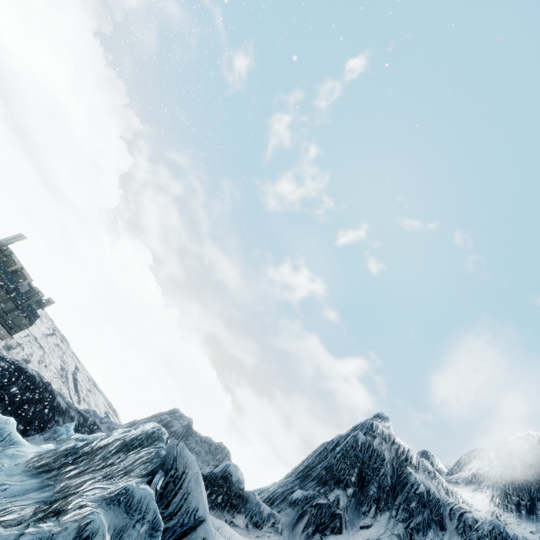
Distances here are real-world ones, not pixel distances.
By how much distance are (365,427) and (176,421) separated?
26.6 m

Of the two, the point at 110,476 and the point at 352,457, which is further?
the point at 352,457

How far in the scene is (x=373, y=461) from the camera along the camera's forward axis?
1884cm

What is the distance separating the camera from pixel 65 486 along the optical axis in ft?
14.8

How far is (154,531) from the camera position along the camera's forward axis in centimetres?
387

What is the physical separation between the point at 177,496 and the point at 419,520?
18.2 meters

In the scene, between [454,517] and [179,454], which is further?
[454,517]

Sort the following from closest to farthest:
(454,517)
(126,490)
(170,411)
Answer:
(126,490) < (454,517) < (170,411)

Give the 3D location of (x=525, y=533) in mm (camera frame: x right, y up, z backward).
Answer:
(15819, -16342, -16734)

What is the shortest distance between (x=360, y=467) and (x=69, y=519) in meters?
20.2

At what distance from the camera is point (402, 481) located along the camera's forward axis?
18.1 m

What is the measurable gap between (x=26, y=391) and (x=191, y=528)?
69.6ft

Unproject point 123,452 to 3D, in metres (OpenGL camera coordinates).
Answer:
(-2.86, -3.57, -5.28)

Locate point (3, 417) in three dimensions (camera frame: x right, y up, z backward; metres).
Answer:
(-5.40, -2.98, -5.47)

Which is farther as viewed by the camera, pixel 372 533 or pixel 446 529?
pixel 446 529

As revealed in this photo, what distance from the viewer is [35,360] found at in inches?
1346

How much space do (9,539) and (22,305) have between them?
33.4 m

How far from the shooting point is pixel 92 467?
195 inches

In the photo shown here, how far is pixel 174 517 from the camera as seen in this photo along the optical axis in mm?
4449

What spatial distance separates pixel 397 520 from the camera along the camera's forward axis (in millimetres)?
15633

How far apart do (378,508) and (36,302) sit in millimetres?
46310

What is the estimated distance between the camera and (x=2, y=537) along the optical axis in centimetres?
271

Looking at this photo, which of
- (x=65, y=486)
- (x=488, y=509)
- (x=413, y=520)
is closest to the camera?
(x=65, y=486)
